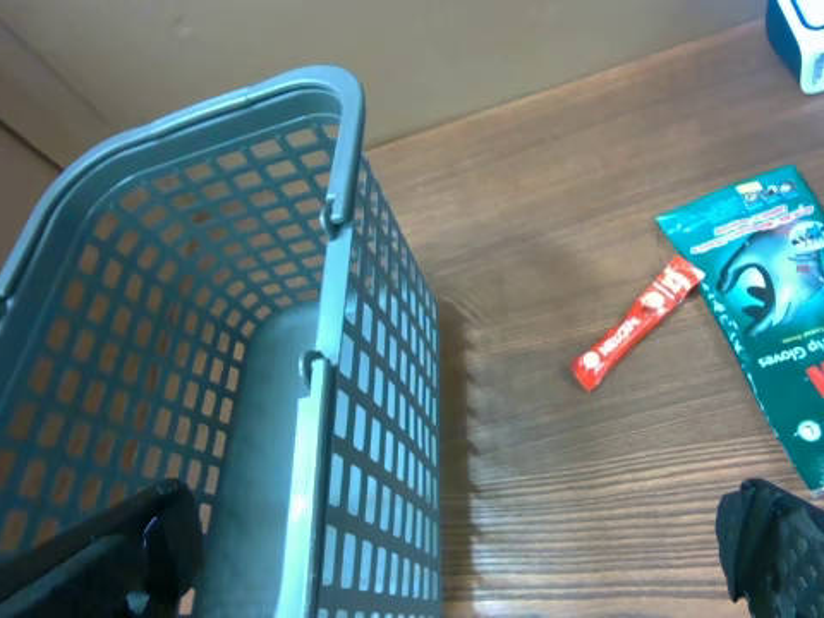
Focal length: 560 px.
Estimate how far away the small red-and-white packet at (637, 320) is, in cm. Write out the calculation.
Actual span: about 15.5 cm
Edge pixels: (579, 382), (692, 264)
Apparent span = sqrt((692 - 579)^2 + (382 - 264)^2) = 163 px
Distance = focal length * actual span / apparent span = 560 * 15.5 / 163 = 53.3 cm
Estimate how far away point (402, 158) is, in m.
0.770
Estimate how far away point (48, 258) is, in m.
0.447
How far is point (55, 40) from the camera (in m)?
0.650
